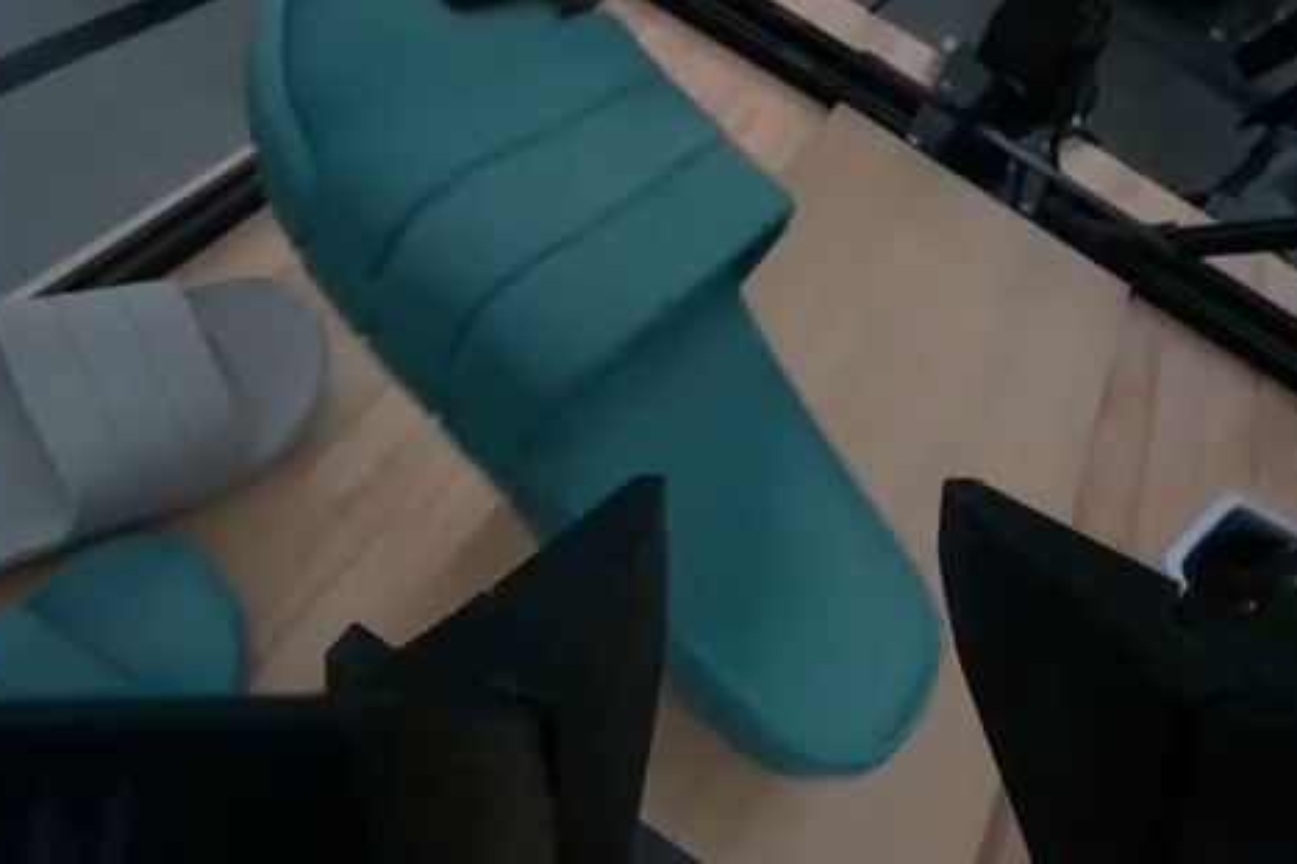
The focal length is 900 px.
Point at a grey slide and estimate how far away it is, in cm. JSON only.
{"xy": [120, 395], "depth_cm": 37.5}
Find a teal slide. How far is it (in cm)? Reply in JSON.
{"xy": [534, 220], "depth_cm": 20.7}
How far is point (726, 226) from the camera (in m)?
0.24
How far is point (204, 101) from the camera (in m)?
1.70
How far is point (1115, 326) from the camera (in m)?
0.48
